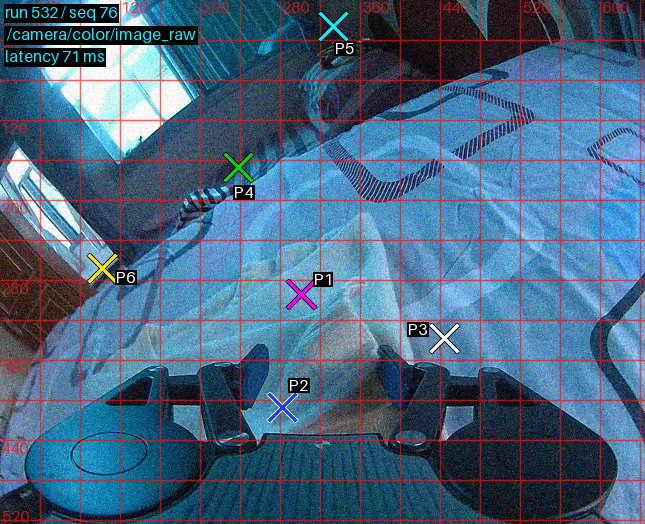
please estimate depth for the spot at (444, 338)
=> 16.7 centimeters.
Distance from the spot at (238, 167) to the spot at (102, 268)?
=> 314.3 centimeters.
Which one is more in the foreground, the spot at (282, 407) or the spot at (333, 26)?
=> The spot at (282, 407).
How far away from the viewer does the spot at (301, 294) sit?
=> 23.1 centimeters.
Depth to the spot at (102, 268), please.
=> 336.2 centimeters.
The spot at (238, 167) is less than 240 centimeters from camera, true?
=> Yes.
